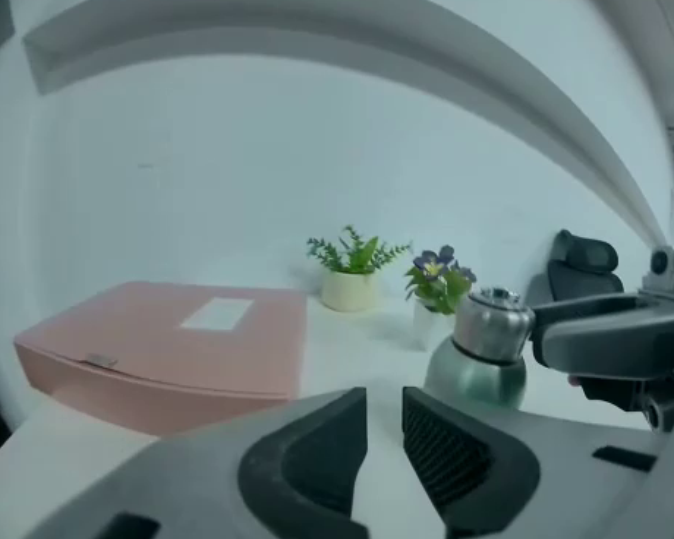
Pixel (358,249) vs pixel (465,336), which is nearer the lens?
Pixel (465,336)
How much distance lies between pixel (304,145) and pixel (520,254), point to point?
~30.5 inches
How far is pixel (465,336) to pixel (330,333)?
~10.6 inches
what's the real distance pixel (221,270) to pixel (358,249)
~12.8 inches
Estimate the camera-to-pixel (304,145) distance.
~19.0 inches
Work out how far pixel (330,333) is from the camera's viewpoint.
~14.3 inches
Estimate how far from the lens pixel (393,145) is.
~19.8 inches
